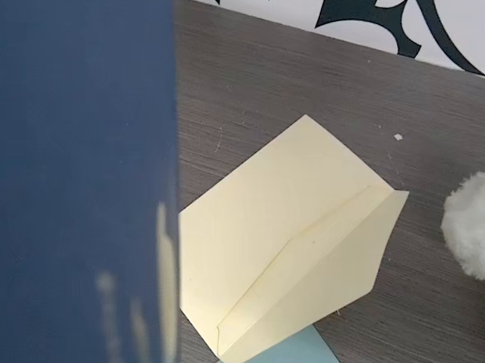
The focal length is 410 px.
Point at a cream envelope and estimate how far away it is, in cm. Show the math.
Location: (283, 238)
Edges: (188, 319), (375, 172)
Span in the image = sqrt((375 - 188)**2 + (319 - 172)**2) = 238 px
Physical span ~ 21.7 cm
Depth = focal length * physical span / span in the image = 410 * 21.7 / 238 = 37.4 cm
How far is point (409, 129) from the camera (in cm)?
41.3
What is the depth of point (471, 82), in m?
0.440
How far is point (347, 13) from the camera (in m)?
0.473
